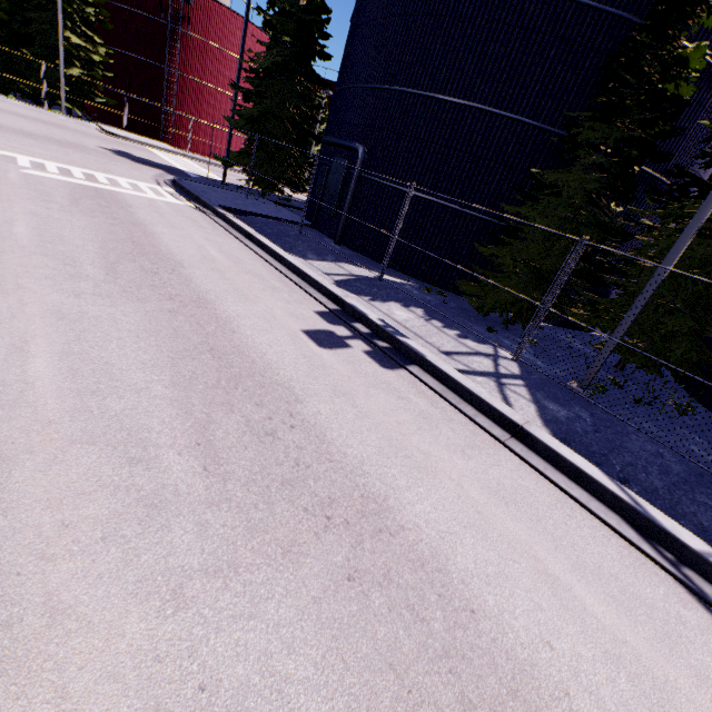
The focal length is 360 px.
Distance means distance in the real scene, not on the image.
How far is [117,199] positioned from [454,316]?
36.8 ft

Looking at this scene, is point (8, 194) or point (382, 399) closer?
point (382, 399)

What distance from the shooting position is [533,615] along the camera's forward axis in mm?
3164

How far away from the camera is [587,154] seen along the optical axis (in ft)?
33.7

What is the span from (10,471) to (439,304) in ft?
36.1

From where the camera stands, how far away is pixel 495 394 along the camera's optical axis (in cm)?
752

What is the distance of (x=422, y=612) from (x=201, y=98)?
43.2 metres

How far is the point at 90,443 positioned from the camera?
3291 millimetres

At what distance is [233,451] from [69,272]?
4.92 metres

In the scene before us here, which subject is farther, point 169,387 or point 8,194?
point 8,194

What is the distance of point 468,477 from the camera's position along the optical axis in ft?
15.0

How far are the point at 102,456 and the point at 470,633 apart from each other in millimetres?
3475

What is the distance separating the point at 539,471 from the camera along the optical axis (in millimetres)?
5148

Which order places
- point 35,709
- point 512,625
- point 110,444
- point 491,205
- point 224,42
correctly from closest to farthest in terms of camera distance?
1. point 35,709
2. point 512,625
3. point 110,444
4. point 491,205
5. point 224,42

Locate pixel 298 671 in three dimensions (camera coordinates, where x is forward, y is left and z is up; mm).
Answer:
(2301, 370, -2038)

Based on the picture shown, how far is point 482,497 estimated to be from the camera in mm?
4316

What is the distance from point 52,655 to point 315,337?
5.32m

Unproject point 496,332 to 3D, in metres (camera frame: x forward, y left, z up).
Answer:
(11.06, -4.37, 0.74)

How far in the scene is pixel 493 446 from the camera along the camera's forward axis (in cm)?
541

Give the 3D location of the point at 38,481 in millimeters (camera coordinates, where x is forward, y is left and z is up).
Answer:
(2842, 2535, -999)

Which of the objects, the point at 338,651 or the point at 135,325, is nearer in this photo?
the point at 338,651

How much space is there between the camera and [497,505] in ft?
14.0

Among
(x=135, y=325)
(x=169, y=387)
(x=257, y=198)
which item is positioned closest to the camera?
(x=169, y=387)
